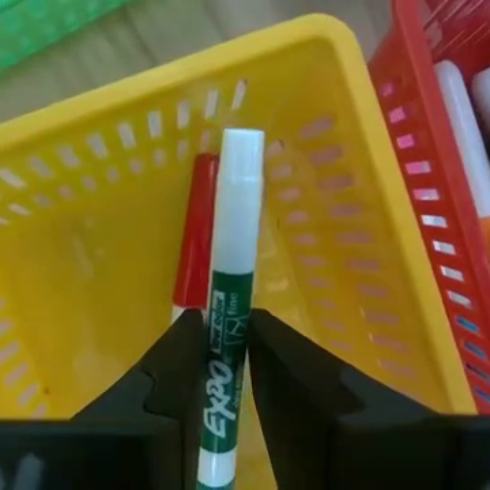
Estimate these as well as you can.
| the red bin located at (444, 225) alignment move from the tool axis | Right 5.0 cm, up 2.5 cm. |
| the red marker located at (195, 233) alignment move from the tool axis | Left 0.7 cm, up 1.3 cm. |
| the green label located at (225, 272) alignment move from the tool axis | Left 0.1 cm, up 1.7 cm. |
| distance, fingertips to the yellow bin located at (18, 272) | 6.9 cm. |
